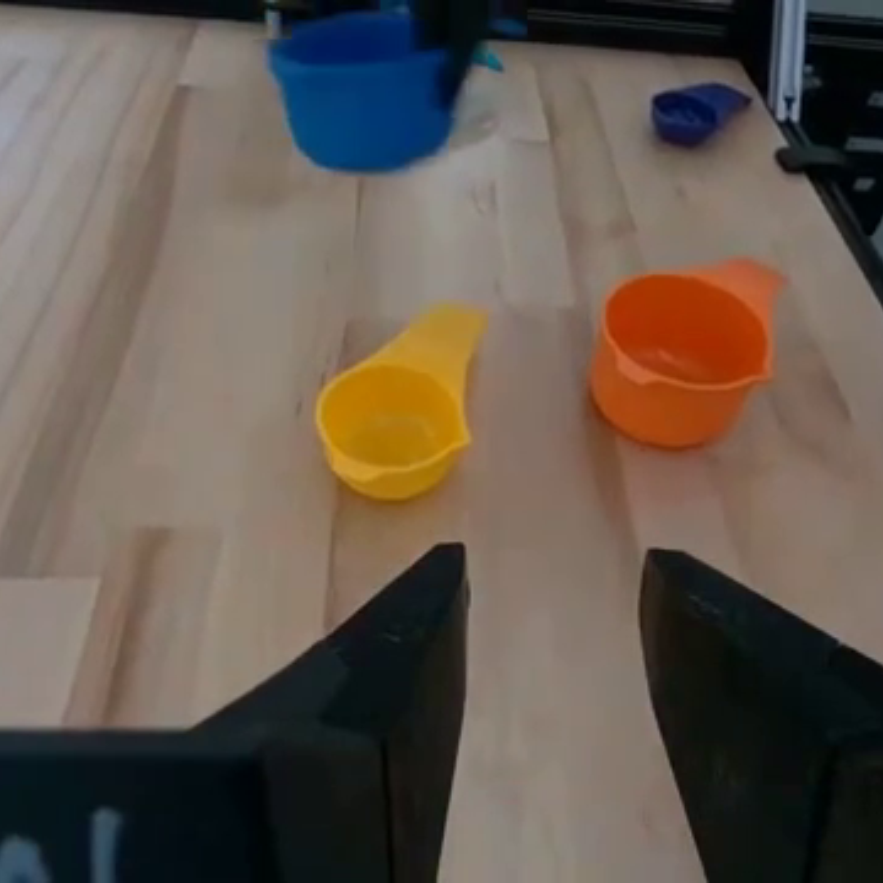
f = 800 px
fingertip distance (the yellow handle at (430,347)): 11.5 inches.
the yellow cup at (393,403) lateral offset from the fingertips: Left: 2.4 inches.
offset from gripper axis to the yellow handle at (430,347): Left: 1.7 inches and down: 1.2 inches.
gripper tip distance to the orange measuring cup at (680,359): 13.7 inches.
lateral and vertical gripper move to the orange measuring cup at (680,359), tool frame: Right: 3.6 inches and down: 1.9 inches.
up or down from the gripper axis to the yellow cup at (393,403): Down.
